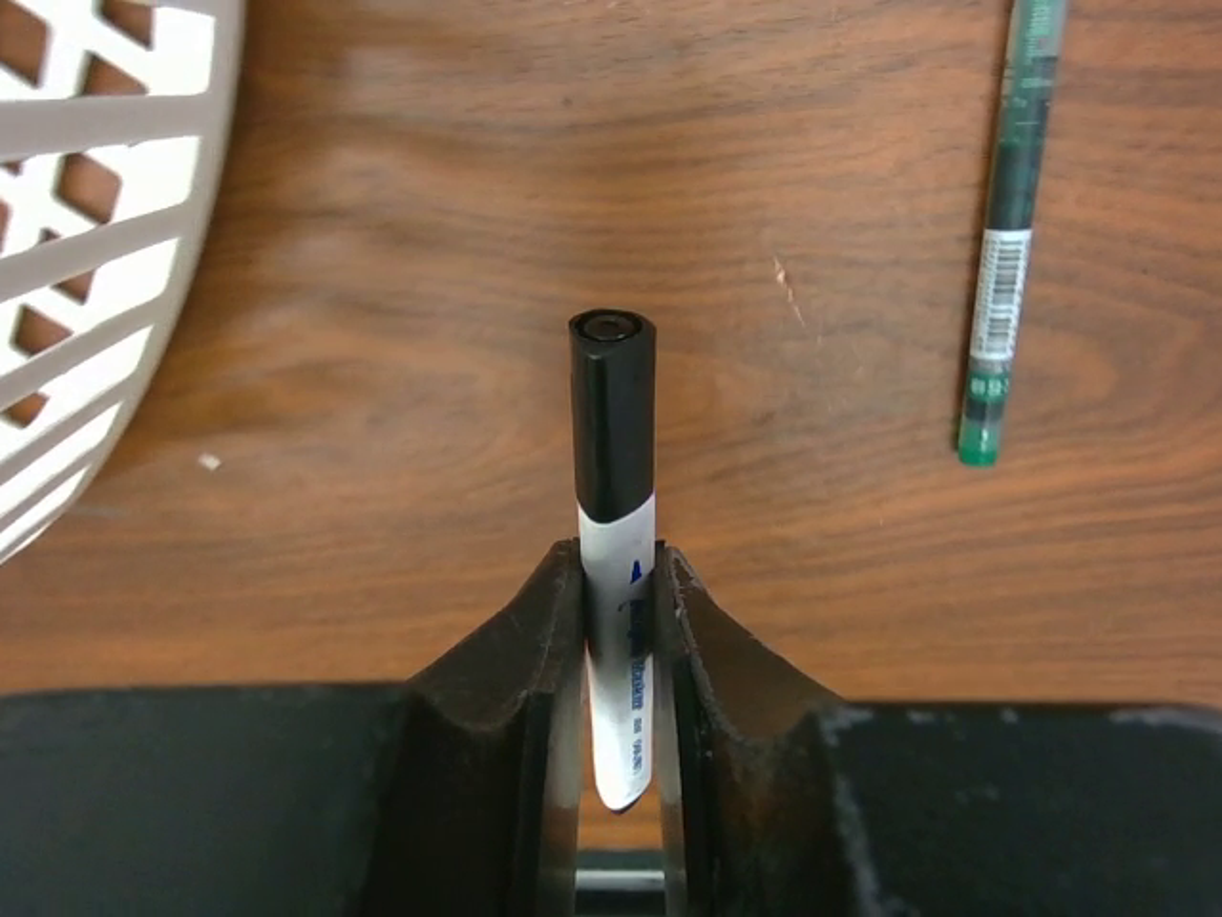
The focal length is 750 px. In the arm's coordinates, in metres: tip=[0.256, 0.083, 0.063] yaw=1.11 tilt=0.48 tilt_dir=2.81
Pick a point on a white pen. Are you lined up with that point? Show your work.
White pen: at (615, 526)
Going straight down, the gripper lands at: (619, 560)
Gap right in the image ~ 0.001 m
Gap up in the image ~ 0.022 m
Image right, in the arm's axes = (cos(yaw), sin(yaw)) = (cos(1.11), sin(1.11)) = (0.445, 0.896)
Image up, in the arm's axes = (-sin(yaw), cos(yaw)) = (-0.896, 0.445)
Move = gap right * image right + gap up * image up = 0.001 * (0.445, 0.896) + 0.022 * (-0.896, 0.445) = (-0.019, 0.011) m
Goal = tip + move = (0.256, 0.083) + (-0.019, 0.011) = (0.237, 0.094) m
Distance to move = sqrt((-0.019)**2 + 0.011**2) = 0.022 m
Lined up (within 0.02 m)? 0.022 >= 0.02, so no
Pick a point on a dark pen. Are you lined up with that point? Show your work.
Dark pen: at (1005, 230)
Going straight down, the gripper lands at: (619, 560)
Gap right in the image ~ 0.082 m
Gap up in the image ~ 0.060 m
Image right, in the arm's axes = (cos(yaw), sin(yaw)) = (cos(1.11), sin(1.11)) = (0.445, 0.896)
Image up, in the arm's axes = (-sin(yaw), cos(yaw)) = (-0.896, 0.445)
Move = gap right * image right + gap up * image up = 0.082 * (0.445, 0.896) + 0.060 * (-0.896, 0.445) = (-0.017, 0.100) m
Goal = tip + move = (0.256, 0.083) + (-0.017, 0.100) = (0.239, 0.183) m
Distance to move = sqrt((-0.017)**2 + 0.100**2) = 0.101 m
Lined up (within 0.02 m)? 0.101 >= 0.02, so no
